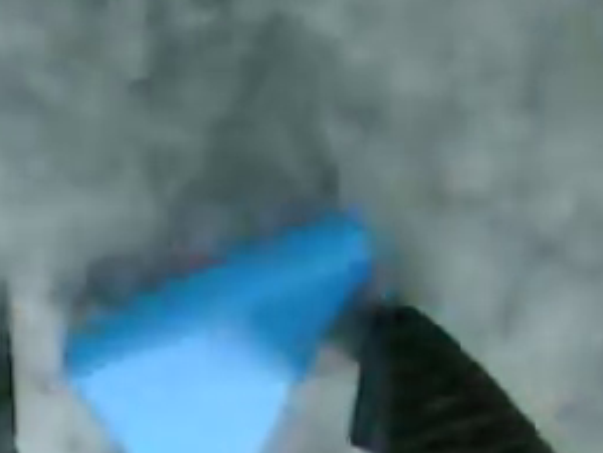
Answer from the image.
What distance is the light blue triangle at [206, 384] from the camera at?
Around 0.119 m

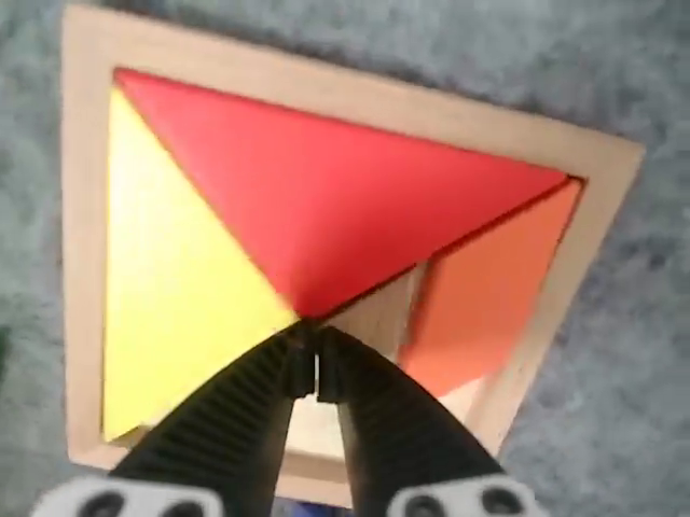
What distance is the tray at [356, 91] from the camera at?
Around 0.109 m

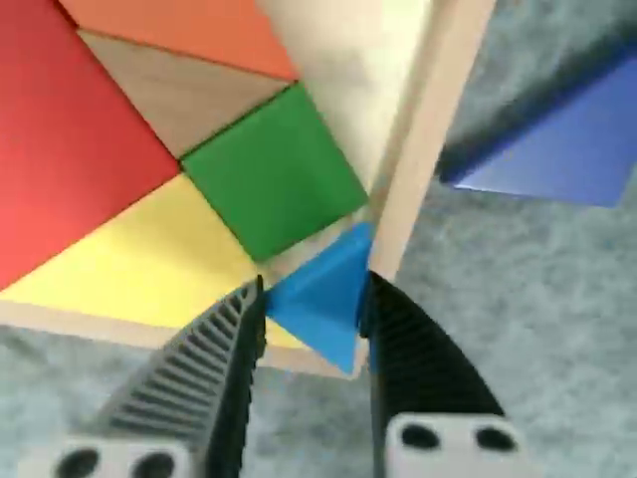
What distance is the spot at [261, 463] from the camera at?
Around 0.176 m

